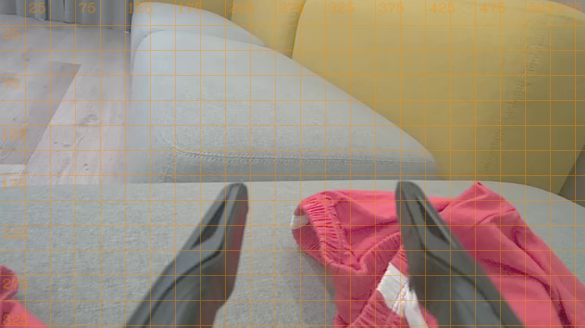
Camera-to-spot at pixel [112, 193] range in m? 0.345
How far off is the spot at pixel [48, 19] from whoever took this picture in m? 2.929
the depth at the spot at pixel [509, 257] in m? 0.223
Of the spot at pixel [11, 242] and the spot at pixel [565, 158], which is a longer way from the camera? spot at pixel [565, 158]
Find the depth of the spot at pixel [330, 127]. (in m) 0.696
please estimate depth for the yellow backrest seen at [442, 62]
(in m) 0.815
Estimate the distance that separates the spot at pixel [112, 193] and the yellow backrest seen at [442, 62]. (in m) 0.724
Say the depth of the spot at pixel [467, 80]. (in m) 0.748
